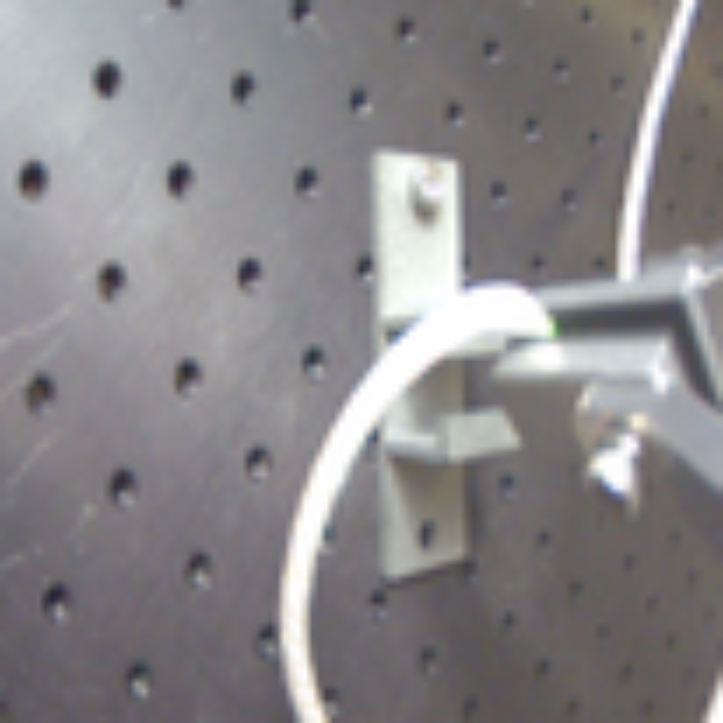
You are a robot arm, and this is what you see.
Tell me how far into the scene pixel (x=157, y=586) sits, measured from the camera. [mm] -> Its depth is about 164 millimetres.
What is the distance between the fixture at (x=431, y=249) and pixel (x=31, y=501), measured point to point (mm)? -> approx 118 millimetres
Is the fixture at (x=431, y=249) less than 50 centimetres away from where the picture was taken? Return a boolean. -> True
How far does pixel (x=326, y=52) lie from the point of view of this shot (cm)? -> I'd estimate 19 centimetres.
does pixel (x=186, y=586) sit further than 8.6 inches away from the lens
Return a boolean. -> False
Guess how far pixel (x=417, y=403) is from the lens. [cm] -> Roughly 20 centimetres from the viewpoint.
